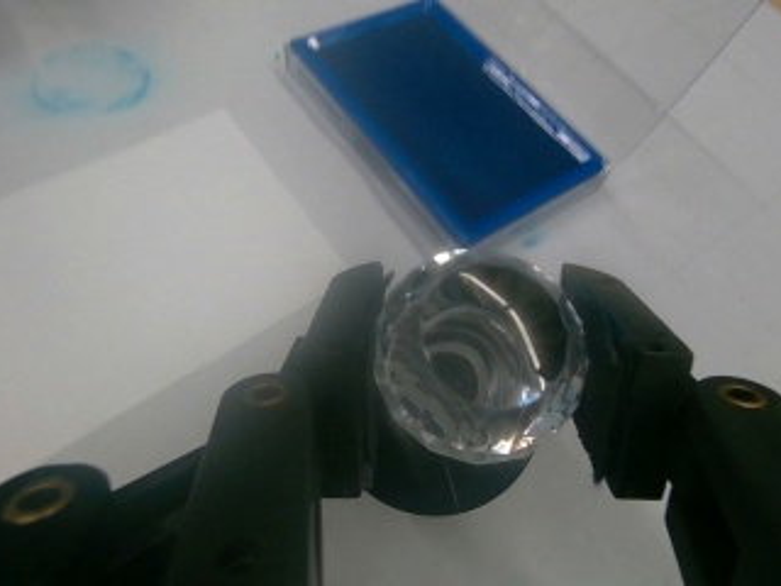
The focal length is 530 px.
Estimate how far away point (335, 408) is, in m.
0.078
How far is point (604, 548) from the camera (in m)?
0.175
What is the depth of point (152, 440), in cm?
17.0
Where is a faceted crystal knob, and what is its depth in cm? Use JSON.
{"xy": [482, 360], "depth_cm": 9.2}
